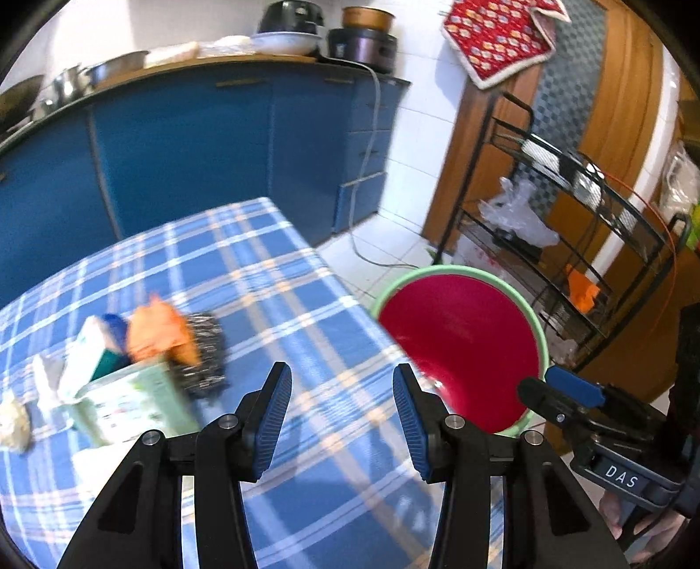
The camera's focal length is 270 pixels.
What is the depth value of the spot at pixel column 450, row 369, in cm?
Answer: 48.6
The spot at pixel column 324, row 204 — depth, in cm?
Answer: 108.9
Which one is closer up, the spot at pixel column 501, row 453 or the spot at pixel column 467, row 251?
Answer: spot at pixel column 501, row 453
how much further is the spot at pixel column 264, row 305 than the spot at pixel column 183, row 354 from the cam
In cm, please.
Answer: 9.7
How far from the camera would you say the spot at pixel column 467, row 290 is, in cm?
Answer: 37.7
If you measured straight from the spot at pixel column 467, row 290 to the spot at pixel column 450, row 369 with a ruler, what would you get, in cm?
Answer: 19.2
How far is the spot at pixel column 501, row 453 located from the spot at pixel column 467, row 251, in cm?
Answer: 61.7
